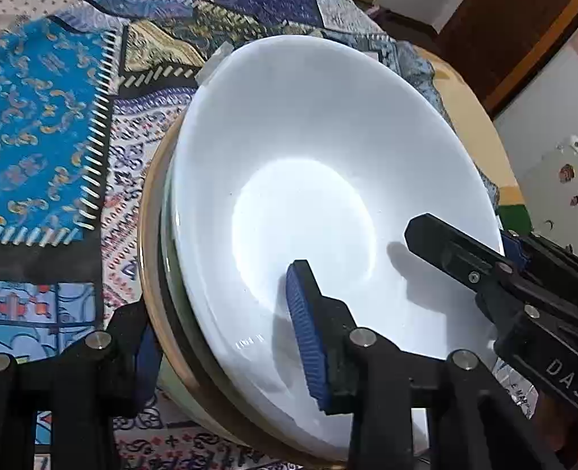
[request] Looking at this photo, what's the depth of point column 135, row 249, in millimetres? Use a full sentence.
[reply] Measured from the camera, point column 135, row 249 is 223 mm away.
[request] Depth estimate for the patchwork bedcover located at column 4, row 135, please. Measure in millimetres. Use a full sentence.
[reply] The distance from the camera to the patchwork bedcover located at column 4, row 135 comes out to 206 mm.
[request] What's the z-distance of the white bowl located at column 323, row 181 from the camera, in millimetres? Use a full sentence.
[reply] From where the picture was taken, the white bowl located at column 323, row 181 is about 155 mm away.
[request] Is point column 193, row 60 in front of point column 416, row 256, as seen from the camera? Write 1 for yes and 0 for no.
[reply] 0
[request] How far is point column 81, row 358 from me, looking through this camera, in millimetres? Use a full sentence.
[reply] From the lens, point column 81, row 358 is about 65 mm away.
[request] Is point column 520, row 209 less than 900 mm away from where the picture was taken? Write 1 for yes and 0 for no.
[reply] 1
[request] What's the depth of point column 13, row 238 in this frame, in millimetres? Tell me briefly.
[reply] Point column 13, row 238 is at a depth of 188 mm.
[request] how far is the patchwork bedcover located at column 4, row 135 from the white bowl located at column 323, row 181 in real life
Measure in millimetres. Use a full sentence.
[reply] The segment joining the white bowl located at column 323, row 181 and the patchwork bedcover located at column 4, row 135 has a length of 255 mm.
